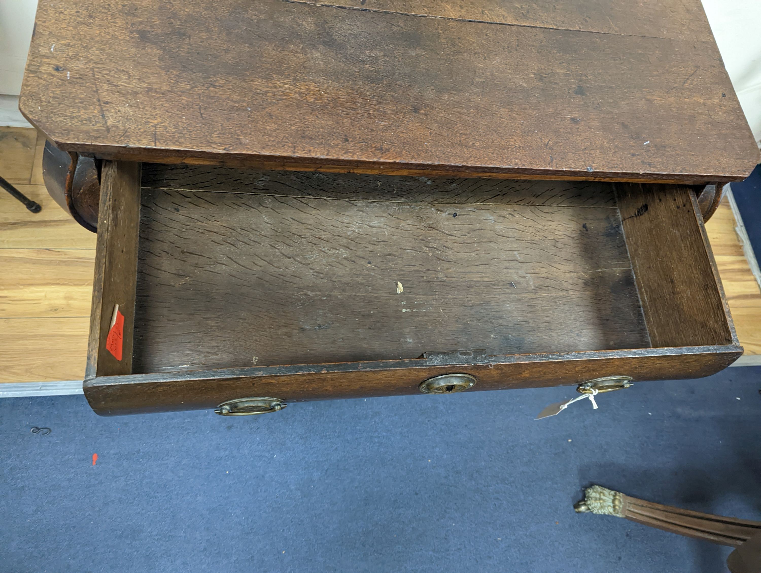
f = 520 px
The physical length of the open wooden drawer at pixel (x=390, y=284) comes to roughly 81 cm.
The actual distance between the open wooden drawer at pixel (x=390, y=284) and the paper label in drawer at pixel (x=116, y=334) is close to 33 cm.
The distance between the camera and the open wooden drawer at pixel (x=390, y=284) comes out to 70 cm.
